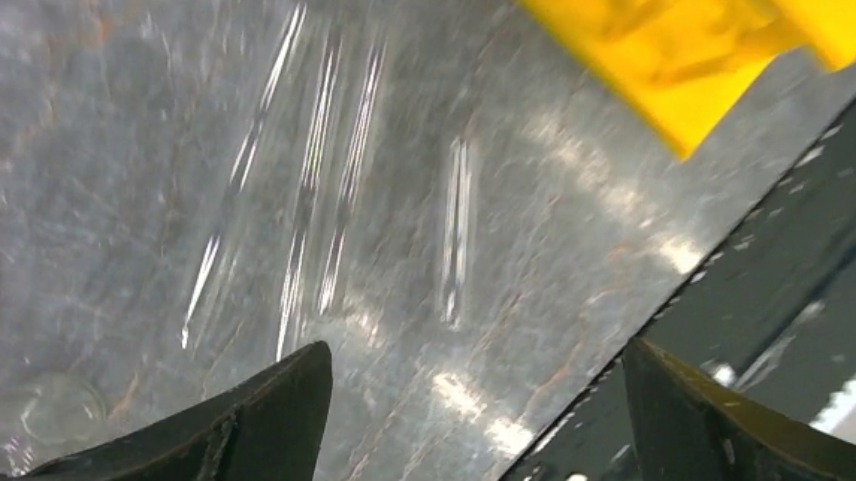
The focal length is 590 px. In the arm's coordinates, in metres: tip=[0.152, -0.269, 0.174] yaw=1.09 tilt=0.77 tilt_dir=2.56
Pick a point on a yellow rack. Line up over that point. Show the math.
Yellow rack: at (678, 8)
Spot straight below the gripper: (452, 282)
Offset right in the image ≈ 0.110 m
Offset up in the image ≈ 0.133 m
Image right, in the arm's axes = (cos(yaw), sin(yaw)) = (cos(1.09), sin(1.09)) = (0.462, 0.887)
Image up, in the arm's axes = (-sin(yaw), cos(yaw)) = (-0.887, 0.462)
Move = offset right * image right + offset up * image up = 0.110 * (0.462, 0.887) + 0.133 * (-0.887, 0.462) = (-0.067, 0.159) m
Goal = tip + move = (0.152, -0.269) + (-0.067, 0.159) = (0.085, -0.110) m
Length of the move = sqrt((-0.067)^2 + 0.159^2) = 0.173 m
Lined up before the move (within 0.02 m)? 0.173 >= 0.02, so no
